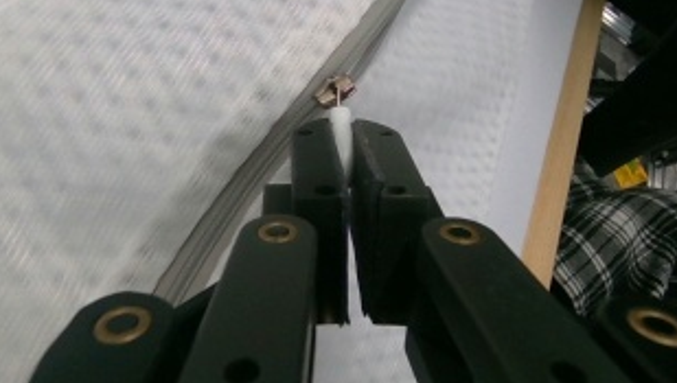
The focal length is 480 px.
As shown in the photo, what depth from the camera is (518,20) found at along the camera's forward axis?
23.9 cm

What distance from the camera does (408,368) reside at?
151mm

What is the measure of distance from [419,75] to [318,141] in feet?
0.339

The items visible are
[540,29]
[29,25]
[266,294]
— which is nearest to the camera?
[266,294]

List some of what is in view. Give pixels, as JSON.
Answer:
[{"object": "yellow tag", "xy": [629, 173]}]

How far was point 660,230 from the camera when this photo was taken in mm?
318

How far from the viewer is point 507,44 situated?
0.228 meters

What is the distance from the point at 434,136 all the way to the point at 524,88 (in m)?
0.066

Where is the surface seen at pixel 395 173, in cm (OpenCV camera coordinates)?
(1.0, -0.3, 8.8)

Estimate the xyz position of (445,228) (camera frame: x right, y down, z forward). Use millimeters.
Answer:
(17, 6, 78)

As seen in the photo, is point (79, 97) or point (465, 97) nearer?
point (79, 97)

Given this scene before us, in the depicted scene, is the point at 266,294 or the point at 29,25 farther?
the point at 29,25

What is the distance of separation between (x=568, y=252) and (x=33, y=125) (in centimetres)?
27.5

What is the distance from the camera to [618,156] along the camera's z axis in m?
0.481

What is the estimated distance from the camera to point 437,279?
0.232 feet

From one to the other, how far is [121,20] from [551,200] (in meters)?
0.181

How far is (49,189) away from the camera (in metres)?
0.119

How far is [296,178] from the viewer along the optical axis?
90 mm
